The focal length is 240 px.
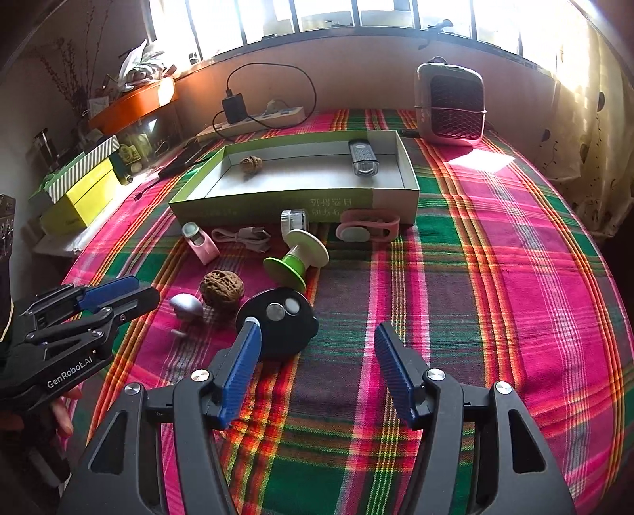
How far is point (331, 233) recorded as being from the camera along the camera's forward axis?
0.201 metres

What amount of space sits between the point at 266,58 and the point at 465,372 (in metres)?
0.673

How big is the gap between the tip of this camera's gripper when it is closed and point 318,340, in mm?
14

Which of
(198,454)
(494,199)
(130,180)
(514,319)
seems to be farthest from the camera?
(130,180)

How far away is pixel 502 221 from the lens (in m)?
0.183

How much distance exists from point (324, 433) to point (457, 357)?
0.086 meters

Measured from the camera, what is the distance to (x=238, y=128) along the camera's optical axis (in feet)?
1.489

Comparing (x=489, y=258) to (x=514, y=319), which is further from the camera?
(x=489, y=258)

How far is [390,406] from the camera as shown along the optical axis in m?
0.109

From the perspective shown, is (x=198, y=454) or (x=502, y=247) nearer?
(x=198, y=454)

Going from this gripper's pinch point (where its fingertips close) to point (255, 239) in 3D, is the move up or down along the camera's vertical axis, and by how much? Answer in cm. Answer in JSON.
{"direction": "up", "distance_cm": 5.8}

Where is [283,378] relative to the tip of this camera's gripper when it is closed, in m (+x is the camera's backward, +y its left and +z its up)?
(0.001, 0.019, -0.028)

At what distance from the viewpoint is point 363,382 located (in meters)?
0.120

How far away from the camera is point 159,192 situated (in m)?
0.335

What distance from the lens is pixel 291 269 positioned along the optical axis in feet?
0.464

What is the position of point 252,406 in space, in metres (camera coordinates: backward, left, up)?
(-0.118, 0.035, -0.079)

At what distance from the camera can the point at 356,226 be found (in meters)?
0.181

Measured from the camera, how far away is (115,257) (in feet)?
0.784

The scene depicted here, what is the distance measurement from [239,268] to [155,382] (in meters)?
0.112

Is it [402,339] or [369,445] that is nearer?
[369,445]

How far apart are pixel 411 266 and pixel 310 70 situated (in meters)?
0.538

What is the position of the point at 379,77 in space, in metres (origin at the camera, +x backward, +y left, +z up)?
(-0.421, -0.146, 0.429)

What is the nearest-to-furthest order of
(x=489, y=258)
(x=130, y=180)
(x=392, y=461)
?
(x=392, y=461) < (x=489, y=258) < (x=130, y=180)

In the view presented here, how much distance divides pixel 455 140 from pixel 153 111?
2.180 feet

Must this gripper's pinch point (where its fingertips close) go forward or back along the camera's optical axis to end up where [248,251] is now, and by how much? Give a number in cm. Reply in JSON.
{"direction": "forward", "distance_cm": 7.2}

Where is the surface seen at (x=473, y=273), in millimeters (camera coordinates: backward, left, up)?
(-153, -117, -5)

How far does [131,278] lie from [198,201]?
0.095 metres
